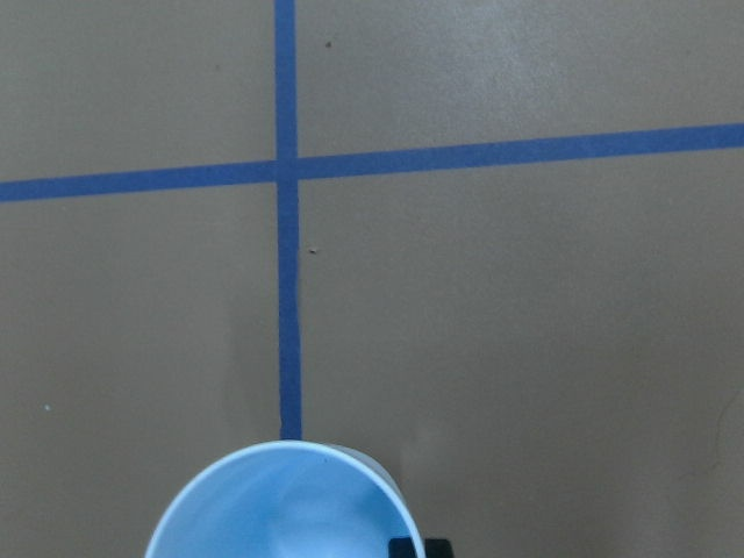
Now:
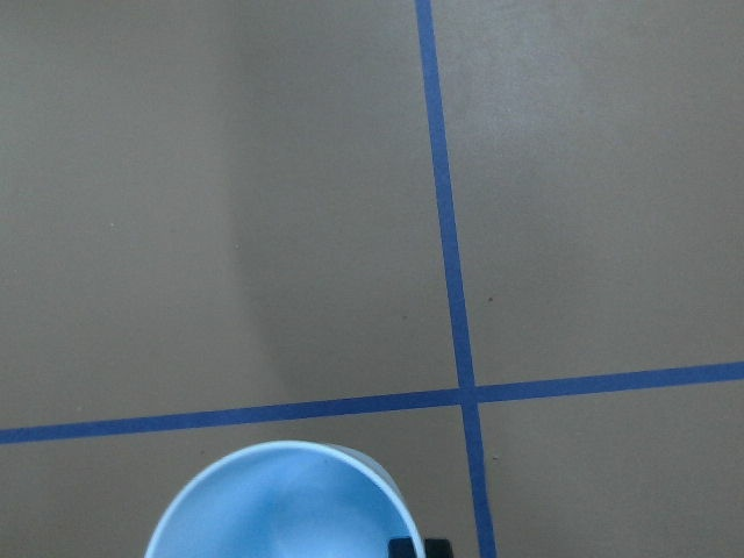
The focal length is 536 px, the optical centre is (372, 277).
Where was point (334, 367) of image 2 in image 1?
[122, 130]
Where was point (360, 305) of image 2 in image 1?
[164, 51]
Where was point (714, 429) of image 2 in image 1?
[603, 222]
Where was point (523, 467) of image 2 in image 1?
[347, 265]
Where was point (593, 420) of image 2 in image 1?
[444, 205]
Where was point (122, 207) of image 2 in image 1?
out of view
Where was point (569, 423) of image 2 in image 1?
[412, 209]
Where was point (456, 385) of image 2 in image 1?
[273, 156]
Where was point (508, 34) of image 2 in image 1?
out of view
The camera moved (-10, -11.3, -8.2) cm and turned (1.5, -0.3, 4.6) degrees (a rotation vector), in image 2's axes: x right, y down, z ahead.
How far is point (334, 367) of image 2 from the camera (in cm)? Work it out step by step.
Same point in image 1: (122, 130)
Lens distortion: small
Without the rotation = (122, 130) rotated by (-1.5, 0.3, -4.6) degrees = (117, 165)
Shift in x = 117 - 334 = -217 px
Pixels from centre = 117 - 372 = -255 px
Depth = (focal length * move right - pixels from centre * move ahead) / shift = (536 * (-10) - (-255) * (-8.2)) / (-217) = (-5360 - 2091) / (-217) = -7451 / (-217) = 34.3 cm
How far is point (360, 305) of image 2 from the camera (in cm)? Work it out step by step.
Same point in image 1: (164, 51)
Lens distortion: small
Without the rotation = (164, 51) rotated by (-1.5, 0.3, -4.6) degrees = (153, 85)
Shift in y = 85 - 305 = -220 px
Pixels from centre = 85 - 277 = -192 px
Depth = (focal length * move down - pixels from centre * move ahead) / shift = (536 * (-11.3) - (-192) * (-8.2)) / (-220) = (-6056.8 - 1574.4) / (-220) = -7631.2 / (-220) = 34.7 cm
